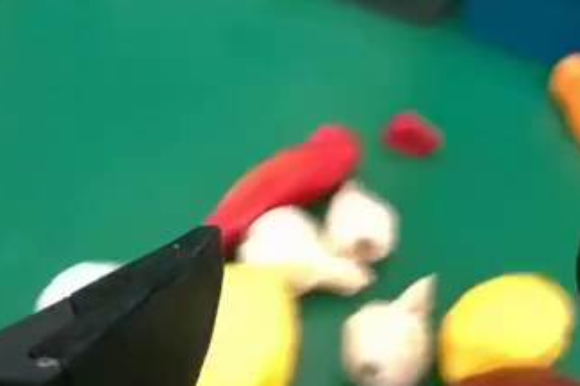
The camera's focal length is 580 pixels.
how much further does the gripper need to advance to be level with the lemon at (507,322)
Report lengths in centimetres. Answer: Approx. 11.6 centimetres.
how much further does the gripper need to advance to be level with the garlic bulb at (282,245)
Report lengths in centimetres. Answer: Approx. 15.3 centimetres.
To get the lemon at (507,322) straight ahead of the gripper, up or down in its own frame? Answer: Down.
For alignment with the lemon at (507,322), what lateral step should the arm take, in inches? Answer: 2.5 inches to the right.
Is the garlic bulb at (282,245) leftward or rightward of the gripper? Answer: Left.
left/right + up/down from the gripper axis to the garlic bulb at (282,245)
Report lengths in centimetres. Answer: 3.7 centimetres to the left; 8.1 centimetres down.
